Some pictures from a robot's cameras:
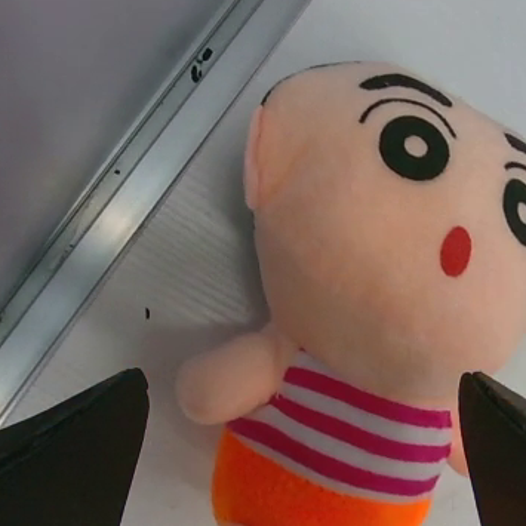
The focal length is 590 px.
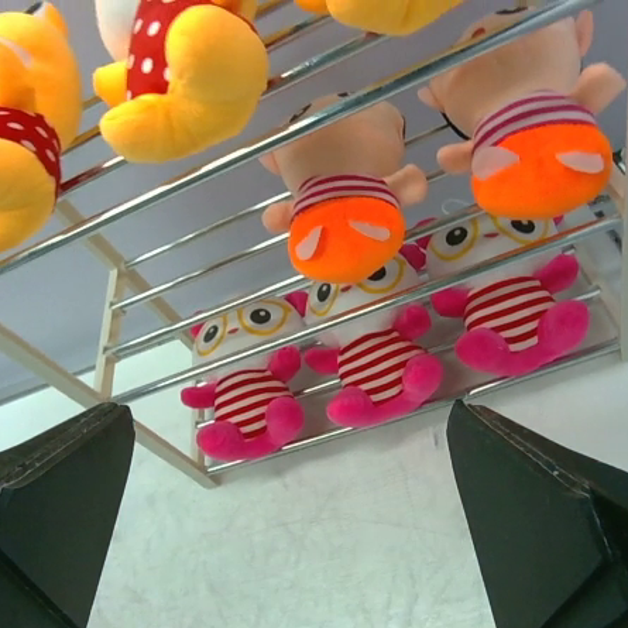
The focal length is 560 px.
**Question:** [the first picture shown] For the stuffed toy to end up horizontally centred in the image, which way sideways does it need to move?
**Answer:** left

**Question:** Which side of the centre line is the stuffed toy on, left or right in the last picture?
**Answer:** left

